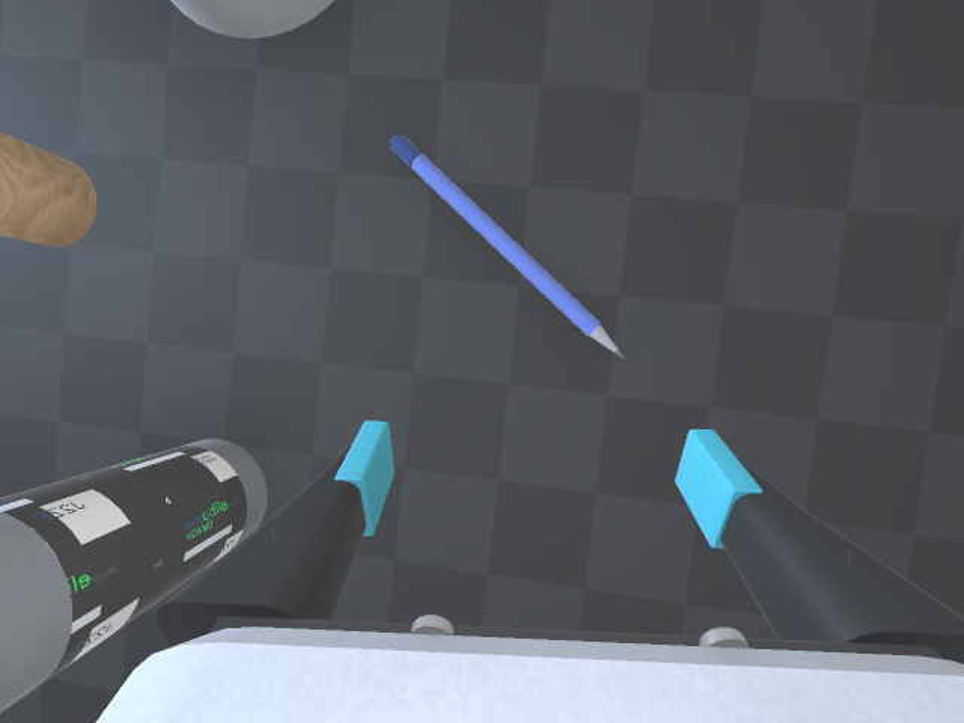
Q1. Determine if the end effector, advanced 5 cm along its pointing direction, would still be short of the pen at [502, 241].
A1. Yes.

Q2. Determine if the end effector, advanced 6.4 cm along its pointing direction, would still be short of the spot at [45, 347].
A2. Yes.

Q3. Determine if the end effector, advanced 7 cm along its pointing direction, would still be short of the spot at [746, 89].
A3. Yes.

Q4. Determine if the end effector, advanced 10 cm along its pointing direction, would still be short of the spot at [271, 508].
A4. No.

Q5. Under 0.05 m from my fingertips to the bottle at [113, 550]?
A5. No.

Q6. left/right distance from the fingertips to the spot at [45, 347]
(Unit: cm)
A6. left 23.7

